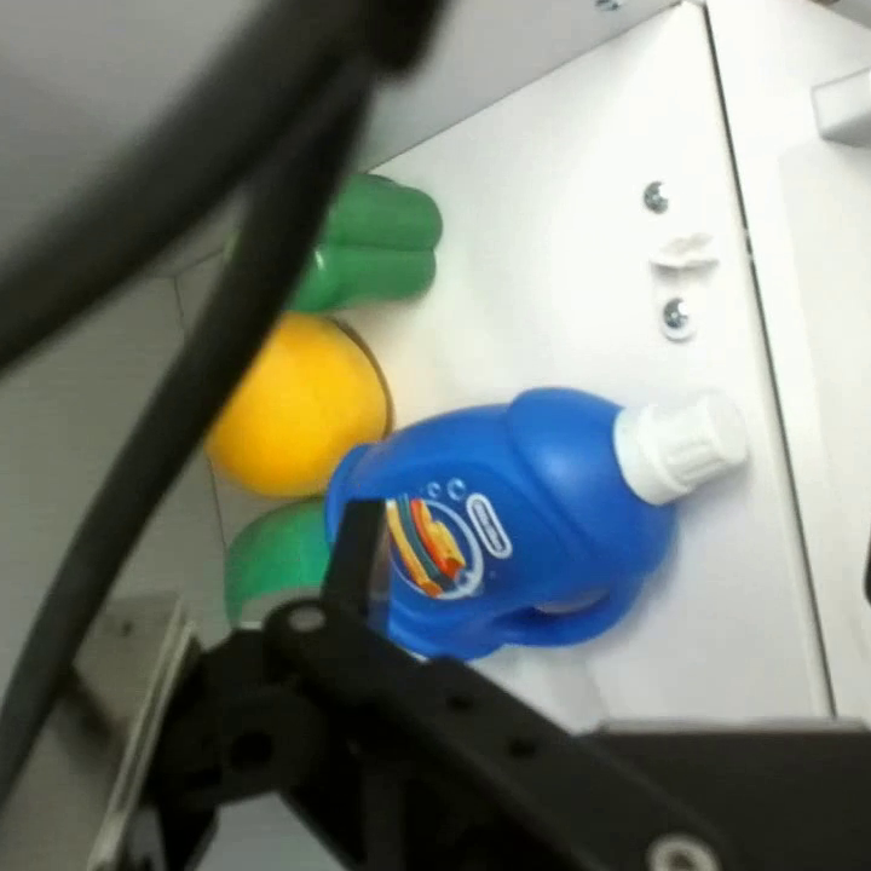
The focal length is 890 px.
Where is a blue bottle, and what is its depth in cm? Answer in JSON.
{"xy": [530, 485], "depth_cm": 21.8}
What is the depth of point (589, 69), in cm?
24.3
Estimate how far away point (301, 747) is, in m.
0.116
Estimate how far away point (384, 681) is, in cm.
9.4
